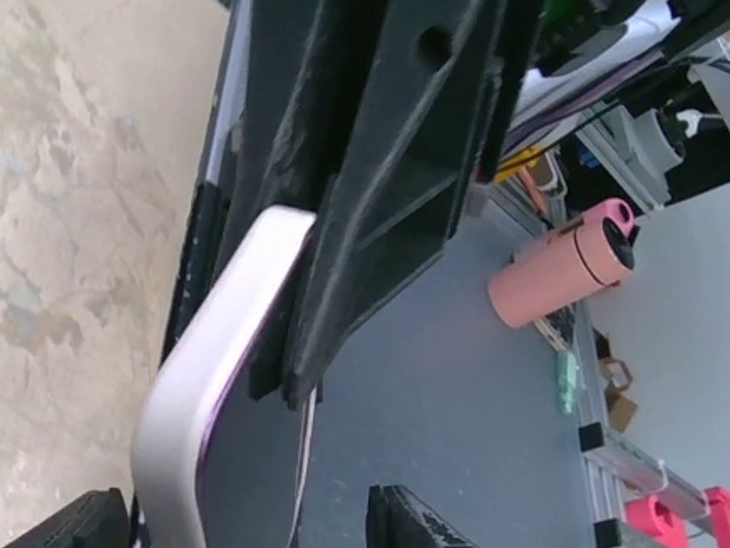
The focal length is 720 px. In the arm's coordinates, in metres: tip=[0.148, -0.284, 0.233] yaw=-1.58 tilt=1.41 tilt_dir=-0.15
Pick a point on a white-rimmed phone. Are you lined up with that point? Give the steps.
White-rimmed phone: pixel (220, 439)
Going straight down, the gripper lands at: (249, 502)
Gap right in the image: about -0.020 m
Gap up in the image: about 0.002 m
Image right, in the arm's axes = (cos(yaw), sin(yaw)) = (cos(-1.58), sin(-1.58)) = (-0.009, -1.000)
Image up, in the arm's axes = (-sin(yaw), cos(yaw)) = (1.000, -0.009)
Move = gap right * image right + gap up * image up = -0.020 * (-0.009, -1.000) + 0.002 * (1.000, -0.009) = (0.002, 0.020) m
Target = tip + move = (0.148, -0.284) + (0.002, 0.020) = (0.150, -0.264) m
Distance to move = sqrt(0.002^2 + 0.020^2) = 0.02010 m
Lined up (within 0.02 m)? 0.02010 >= 0.02, so no
